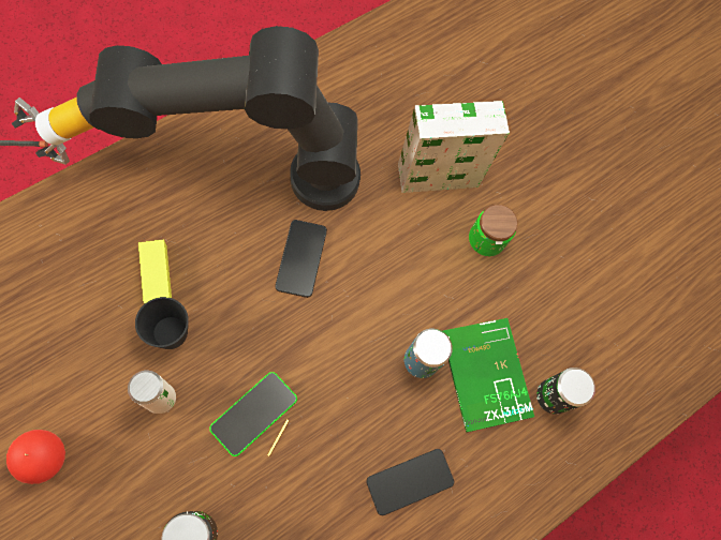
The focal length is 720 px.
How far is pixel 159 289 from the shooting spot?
1284 millimetres

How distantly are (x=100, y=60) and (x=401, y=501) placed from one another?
87.9cm

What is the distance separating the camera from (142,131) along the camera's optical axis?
120.0 centimetres

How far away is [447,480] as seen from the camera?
4.085ft

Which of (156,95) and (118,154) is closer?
(156,95)

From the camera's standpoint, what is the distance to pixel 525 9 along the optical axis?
5.155 ft

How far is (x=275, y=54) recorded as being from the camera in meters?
1.032

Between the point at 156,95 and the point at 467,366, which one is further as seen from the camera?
the point at 467,366

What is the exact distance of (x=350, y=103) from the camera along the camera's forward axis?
57.63 inches

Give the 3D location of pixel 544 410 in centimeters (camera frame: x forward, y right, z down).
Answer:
(130.4, 33.6, 25.8)

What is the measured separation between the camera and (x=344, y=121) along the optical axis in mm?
1240

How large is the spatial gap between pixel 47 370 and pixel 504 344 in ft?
2.635

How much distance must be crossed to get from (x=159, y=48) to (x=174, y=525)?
170.4 centimetres

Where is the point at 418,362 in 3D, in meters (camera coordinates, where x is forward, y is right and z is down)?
(1.201, 0.098, 0.155)

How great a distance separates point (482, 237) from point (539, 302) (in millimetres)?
177

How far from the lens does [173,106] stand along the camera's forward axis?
1.133 metres
